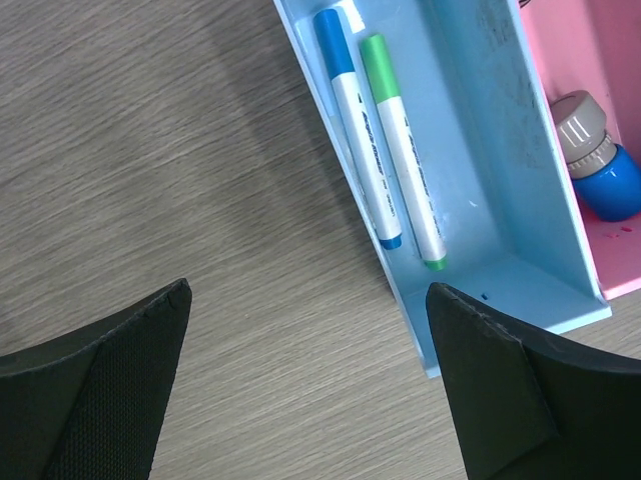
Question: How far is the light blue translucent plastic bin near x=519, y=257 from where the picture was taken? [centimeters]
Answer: Estimated at 21.0 cm.

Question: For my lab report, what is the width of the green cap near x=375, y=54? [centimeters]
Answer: 1.2 cm, roughly.

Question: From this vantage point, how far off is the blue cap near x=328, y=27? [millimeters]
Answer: The depth is 188 mm.

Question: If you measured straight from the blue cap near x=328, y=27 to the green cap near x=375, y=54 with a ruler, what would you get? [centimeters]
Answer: It comes to 2.6 cm.

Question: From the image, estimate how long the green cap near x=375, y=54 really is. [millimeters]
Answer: Maybe 31 mm.

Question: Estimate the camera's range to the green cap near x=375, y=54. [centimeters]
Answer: Depth: 19.0 cm.

